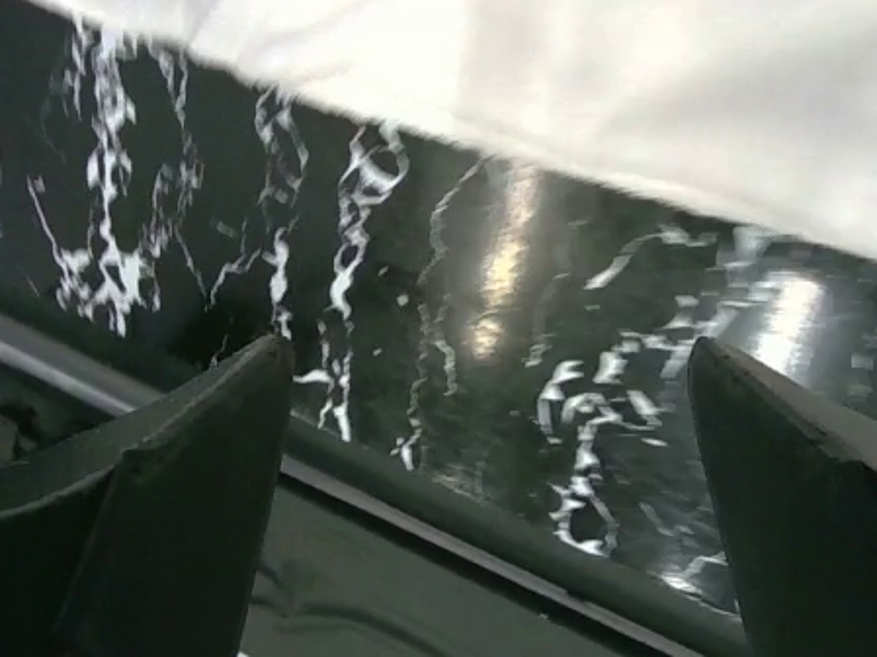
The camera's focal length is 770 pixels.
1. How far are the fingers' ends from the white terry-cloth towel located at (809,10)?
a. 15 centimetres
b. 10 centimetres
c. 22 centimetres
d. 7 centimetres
a. 15 centimetres
